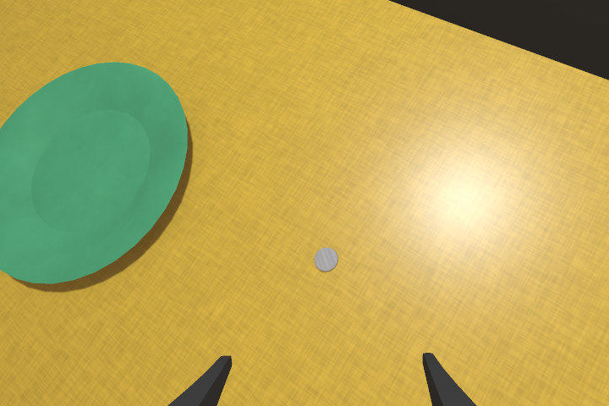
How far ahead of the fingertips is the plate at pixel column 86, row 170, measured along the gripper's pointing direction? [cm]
24.9 centimeters
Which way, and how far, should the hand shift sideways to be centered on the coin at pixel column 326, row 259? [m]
left: 0.012 meters
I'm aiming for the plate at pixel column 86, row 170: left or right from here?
left
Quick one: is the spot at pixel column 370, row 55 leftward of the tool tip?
no
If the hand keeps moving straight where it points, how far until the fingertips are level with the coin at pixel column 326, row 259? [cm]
16.1 centimeters
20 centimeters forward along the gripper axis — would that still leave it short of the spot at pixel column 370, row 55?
yes
